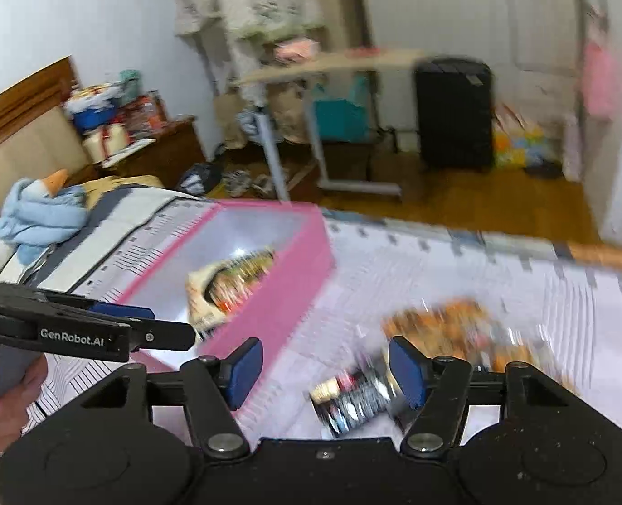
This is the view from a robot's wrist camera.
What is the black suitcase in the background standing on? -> The black suitcase is standing on the wooden floor.
What's the depth to the surface at 532,484? Give it in centimeters. Format: JSON -> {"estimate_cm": 3.3}
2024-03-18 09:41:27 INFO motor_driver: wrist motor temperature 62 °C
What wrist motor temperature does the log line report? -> 62 °C
Is it more than 70 cm from the camera to the orange packets @ 457,330? Format: JSON -> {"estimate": false}
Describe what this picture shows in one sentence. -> A black gripper with blue pads is held over a bed in a bedroom, where an open pink box and several snack packets lie on a patterned white cover.
How much distance separates the camera from the surface at 435,129? Give it in centimeters. Format: JSON -> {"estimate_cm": 141.7}
Is the surface at 154,271 further away from the camera than the dark packet @ 357,396? Format: JSON -> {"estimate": true}
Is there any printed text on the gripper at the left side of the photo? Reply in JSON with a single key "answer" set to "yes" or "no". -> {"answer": "yes"}
